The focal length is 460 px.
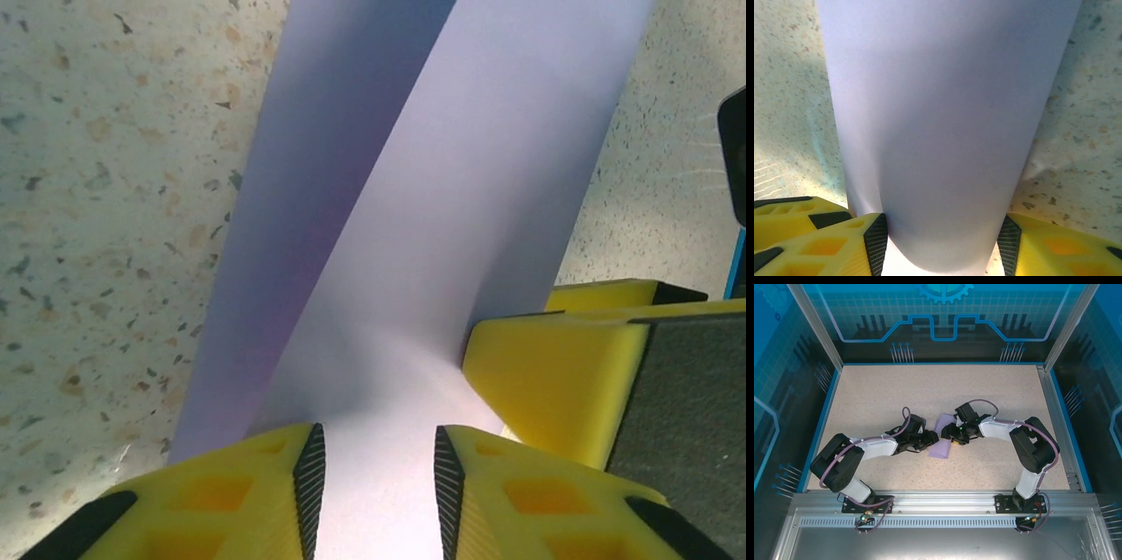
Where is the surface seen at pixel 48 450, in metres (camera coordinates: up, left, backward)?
(-0.032, 0.062, -0.085)

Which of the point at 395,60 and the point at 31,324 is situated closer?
the point at 31,324

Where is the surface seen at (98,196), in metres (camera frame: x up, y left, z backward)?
(0.015, 0.051, -0.083)

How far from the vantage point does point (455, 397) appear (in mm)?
115

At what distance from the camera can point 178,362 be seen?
99 mm

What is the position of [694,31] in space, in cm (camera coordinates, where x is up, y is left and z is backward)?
(15.2, -19.7, -27.6)

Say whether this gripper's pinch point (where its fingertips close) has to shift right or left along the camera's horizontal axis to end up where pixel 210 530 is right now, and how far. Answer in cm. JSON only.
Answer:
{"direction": "left", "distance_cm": 2.1}

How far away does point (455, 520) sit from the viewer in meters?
0.073

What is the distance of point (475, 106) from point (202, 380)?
88 millimetres

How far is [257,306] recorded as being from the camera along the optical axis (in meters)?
0.100

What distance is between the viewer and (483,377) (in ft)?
0.354

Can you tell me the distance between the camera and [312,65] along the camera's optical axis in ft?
0.338

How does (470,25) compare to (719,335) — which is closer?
(719,335)

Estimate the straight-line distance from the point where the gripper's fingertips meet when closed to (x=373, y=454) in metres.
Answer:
0.011

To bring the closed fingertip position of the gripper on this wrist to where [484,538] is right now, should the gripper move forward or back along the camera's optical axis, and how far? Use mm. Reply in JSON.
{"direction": "back", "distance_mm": 36}

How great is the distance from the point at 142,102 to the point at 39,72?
16mm

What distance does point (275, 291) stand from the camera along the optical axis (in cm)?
9.9

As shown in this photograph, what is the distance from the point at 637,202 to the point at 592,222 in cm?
6.1

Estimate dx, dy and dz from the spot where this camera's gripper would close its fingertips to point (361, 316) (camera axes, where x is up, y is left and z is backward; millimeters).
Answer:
(26, 4, -3)

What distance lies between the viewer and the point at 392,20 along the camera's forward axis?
0.104 meters

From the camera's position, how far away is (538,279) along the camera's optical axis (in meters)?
0.130

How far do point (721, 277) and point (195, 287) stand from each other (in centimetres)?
55.8

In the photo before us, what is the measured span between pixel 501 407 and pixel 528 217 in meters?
0.051

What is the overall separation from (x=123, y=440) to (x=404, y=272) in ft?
0.228
